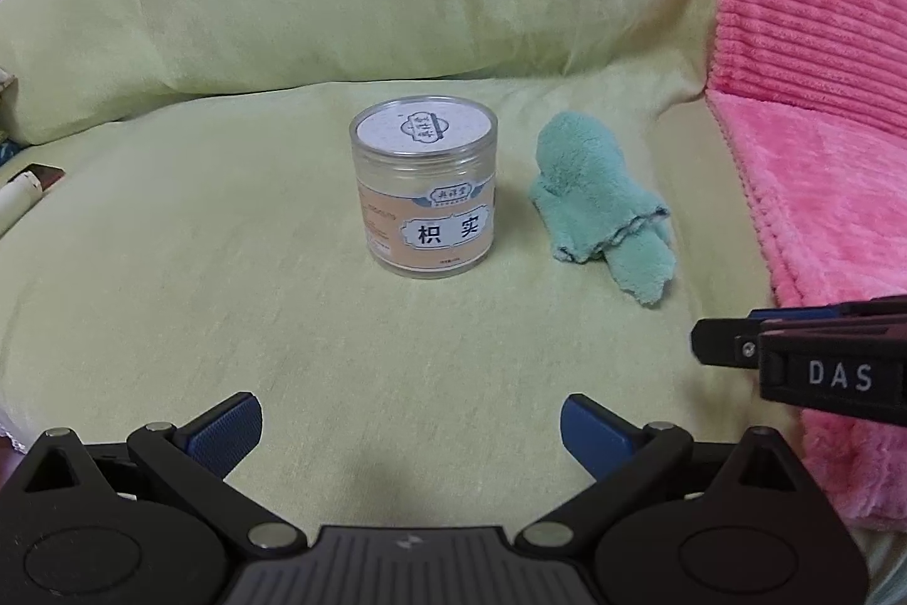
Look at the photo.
Give your best guess for how wide the container is. Measure in centimeters.
7.7
Estimate the distance that separates the container at (423, 155) and the teal cloth at (597, 214). Measure in centimeters.
12.1
